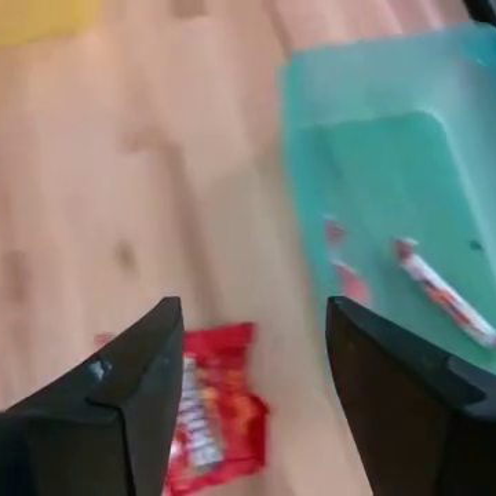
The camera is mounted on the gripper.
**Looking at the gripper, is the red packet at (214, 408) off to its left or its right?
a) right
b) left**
b) left

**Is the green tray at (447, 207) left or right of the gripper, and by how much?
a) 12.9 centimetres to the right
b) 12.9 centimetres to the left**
a) 12.9 centimetres to the right

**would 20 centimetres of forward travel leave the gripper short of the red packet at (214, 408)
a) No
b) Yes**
a) No

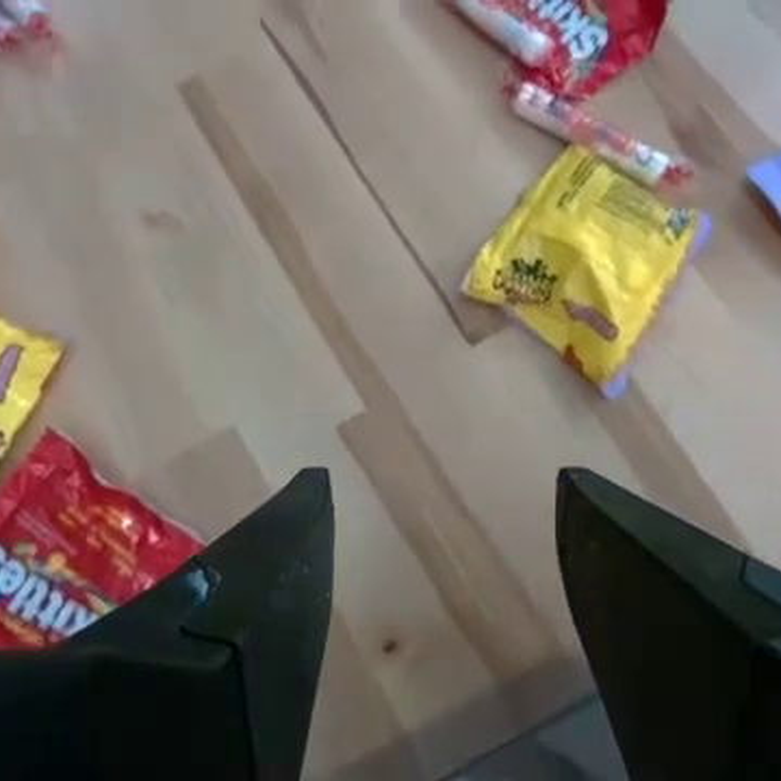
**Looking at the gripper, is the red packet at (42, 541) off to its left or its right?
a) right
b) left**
b) left

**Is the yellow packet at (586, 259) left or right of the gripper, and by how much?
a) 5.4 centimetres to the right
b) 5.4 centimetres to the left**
a) 5.4 centimetres to the right

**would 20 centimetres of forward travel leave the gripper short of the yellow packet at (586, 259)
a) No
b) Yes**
a) No

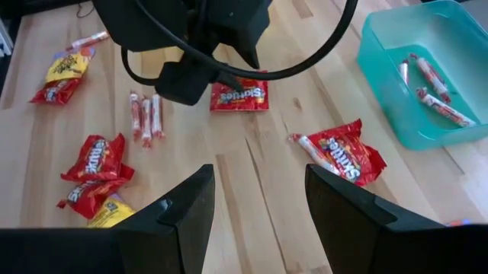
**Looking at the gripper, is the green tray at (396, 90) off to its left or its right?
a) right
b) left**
a) right

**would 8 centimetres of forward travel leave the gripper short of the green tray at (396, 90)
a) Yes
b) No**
a) Yes

